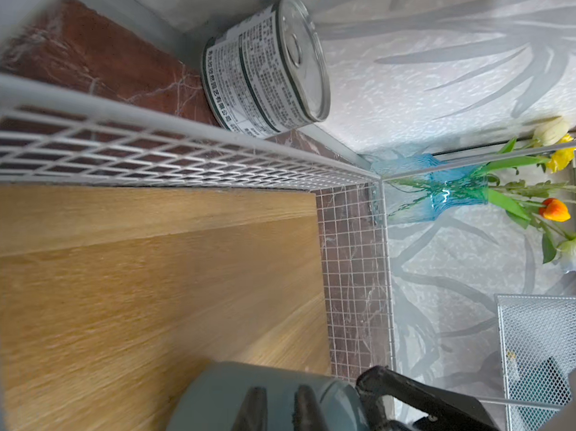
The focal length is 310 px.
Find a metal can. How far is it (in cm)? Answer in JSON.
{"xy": [266, 80], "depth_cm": 18.8}
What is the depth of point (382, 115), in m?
0.440
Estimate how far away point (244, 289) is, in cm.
21.3
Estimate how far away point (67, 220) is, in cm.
11.7
